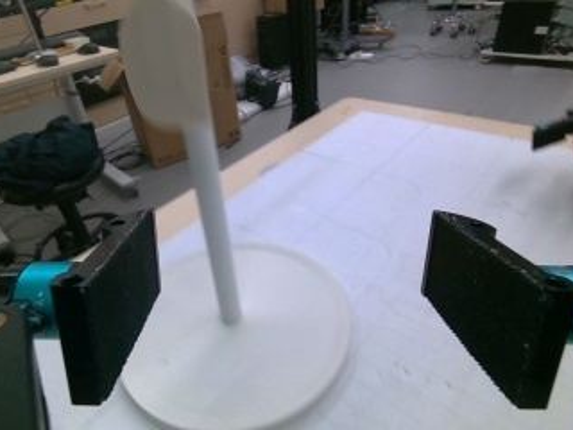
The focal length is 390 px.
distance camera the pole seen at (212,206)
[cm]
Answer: That's 27.8 centimetres.
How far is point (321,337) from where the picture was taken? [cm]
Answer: It's 32.7 centimetres away.
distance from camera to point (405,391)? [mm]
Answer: 297 millimetres or so.
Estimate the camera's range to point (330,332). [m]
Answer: About 0.330 metres.
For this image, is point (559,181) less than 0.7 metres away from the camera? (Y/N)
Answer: Y
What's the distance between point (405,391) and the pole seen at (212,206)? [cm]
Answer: It comes to 19.9 centimetres.
